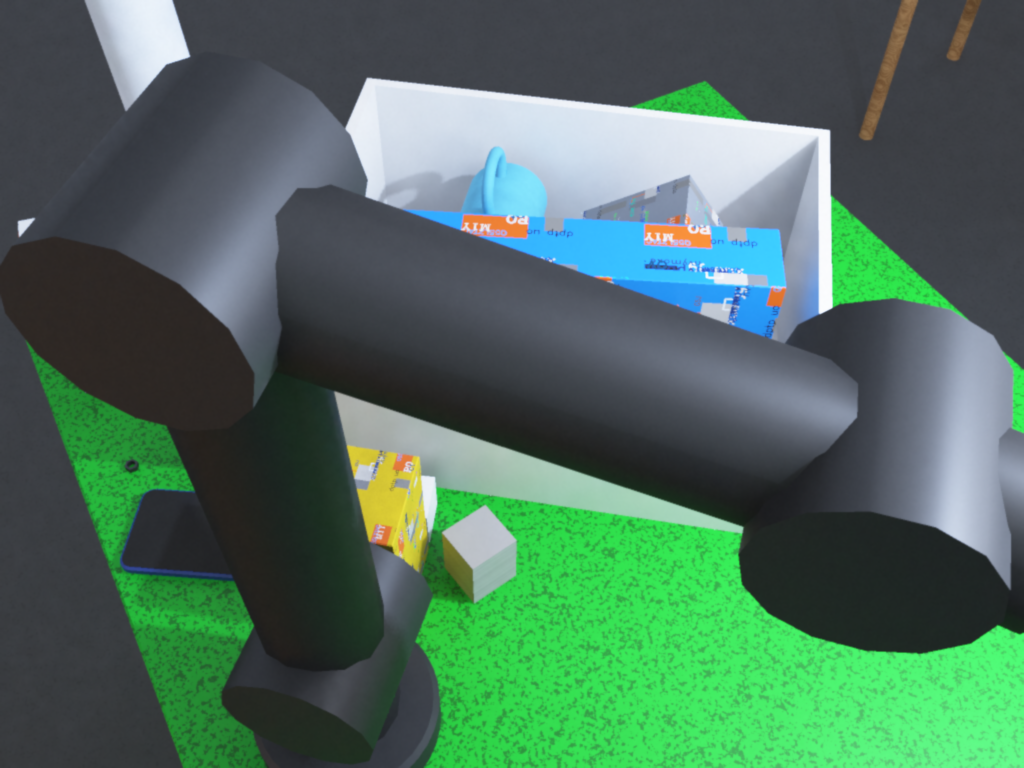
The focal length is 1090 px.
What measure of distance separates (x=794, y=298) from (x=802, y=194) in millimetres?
104

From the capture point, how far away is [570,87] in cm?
236.1

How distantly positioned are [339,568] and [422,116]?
531 mm

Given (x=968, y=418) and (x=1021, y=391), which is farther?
(x=1021, y=391)

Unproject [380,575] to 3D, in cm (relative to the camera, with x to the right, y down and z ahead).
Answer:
(-8.0, 11.6, 66.2)

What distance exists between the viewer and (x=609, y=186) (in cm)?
99.3

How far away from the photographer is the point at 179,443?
46.5 cm

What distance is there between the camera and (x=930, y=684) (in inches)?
31.01

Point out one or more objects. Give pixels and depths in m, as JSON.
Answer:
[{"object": "block", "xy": [479, 553], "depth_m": 0.793}]

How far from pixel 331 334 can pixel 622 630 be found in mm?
494

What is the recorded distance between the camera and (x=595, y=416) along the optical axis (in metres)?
0.39

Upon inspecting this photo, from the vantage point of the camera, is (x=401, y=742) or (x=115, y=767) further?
(x=115, y=767)

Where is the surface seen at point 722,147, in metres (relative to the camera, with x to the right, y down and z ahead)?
(0.181, -0.204, 0.938)

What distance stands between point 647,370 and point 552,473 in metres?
0.46

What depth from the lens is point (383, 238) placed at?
1.280ft

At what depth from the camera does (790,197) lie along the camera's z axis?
0.97 m

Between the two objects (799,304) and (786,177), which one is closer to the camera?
(799,304)

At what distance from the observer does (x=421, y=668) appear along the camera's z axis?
2.477ft
